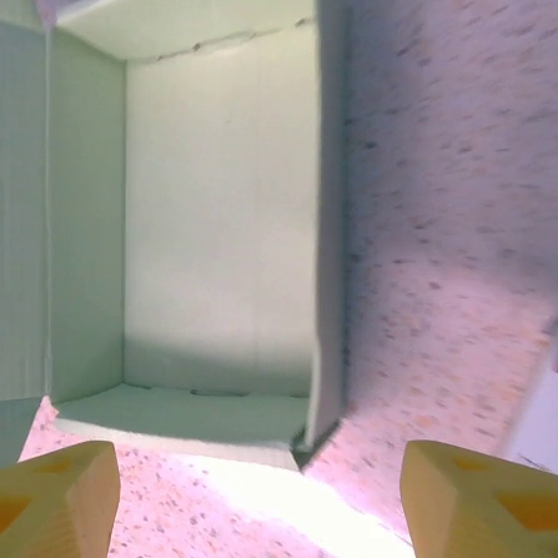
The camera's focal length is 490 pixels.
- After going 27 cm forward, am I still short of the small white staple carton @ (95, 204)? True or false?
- False
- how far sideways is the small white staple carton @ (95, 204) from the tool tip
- Estimate: 7 cm left.
